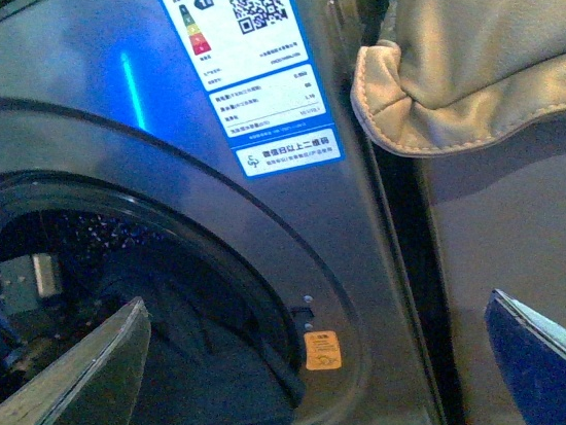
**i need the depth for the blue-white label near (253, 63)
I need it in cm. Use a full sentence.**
The camera is separated from the blue-white label near (253, 63) by 21.9 centimetres.

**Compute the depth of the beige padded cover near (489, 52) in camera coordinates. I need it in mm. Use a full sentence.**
The beige padded cover near (489, 52) sits 204 millimetres from the camera.

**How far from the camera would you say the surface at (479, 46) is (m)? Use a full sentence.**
Looking through the camera, the surface at (479, 46) is about 0.205 metres away.

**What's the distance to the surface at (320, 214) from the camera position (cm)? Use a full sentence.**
Measured from the camera, the surface at (320, 214) is 28.1 centimetres away.

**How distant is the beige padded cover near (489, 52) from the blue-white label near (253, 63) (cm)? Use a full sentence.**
Taking depth into account, the blue-white label near (253, 63) and the beige padded cover near (489, 52) are 11.9 centimetres apart.

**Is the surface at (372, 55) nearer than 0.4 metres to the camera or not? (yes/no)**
Yes.

